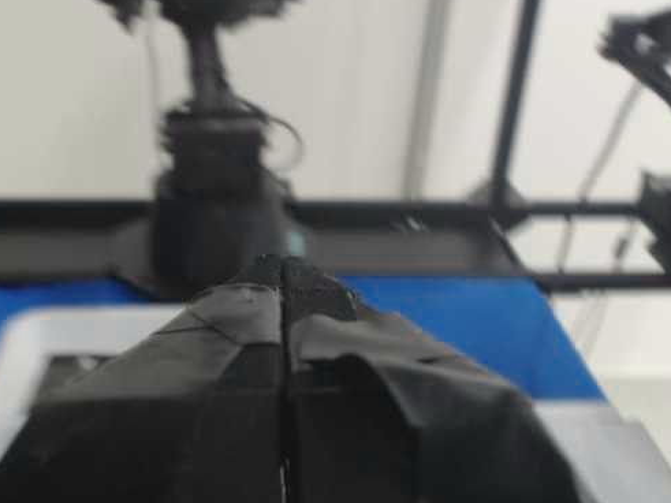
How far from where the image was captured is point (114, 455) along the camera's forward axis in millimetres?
63

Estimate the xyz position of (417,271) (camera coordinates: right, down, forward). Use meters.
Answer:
(0.078, 0.019, 0.838)

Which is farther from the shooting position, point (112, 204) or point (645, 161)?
point (645, 161)

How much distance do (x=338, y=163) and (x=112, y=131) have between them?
361 mm

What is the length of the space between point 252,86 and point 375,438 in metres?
1.291

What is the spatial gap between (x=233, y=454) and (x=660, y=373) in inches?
78.99

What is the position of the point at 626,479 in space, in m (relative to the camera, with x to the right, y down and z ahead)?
(0.161, 0.126, 0.488)

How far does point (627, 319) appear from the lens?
1.809 metres

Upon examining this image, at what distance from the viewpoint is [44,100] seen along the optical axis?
1.287m

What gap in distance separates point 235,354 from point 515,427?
31 millimetres

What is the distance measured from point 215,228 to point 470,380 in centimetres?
65.5

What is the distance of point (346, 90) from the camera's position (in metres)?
1.349

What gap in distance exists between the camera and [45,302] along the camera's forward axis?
2.441ft

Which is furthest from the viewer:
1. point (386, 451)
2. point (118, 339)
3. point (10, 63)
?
point (10, 63)

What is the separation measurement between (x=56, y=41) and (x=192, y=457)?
50.48 inches

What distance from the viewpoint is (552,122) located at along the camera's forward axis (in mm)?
1458

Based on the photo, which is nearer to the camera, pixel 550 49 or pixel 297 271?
pixel 297 271

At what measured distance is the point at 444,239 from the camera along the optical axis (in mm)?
915

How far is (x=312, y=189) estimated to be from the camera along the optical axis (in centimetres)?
143.4

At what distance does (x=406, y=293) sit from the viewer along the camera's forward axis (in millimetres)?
799

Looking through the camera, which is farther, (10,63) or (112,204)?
(10,63)

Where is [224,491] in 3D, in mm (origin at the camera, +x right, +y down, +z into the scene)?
(-8, 17, 62)

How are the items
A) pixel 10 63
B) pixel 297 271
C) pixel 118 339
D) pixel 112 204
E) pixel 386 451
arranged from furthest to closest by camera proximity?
pixel 10 63 → pixel 112 204 → pixel 118 339 → pixel 297 271 → pixel 386 451
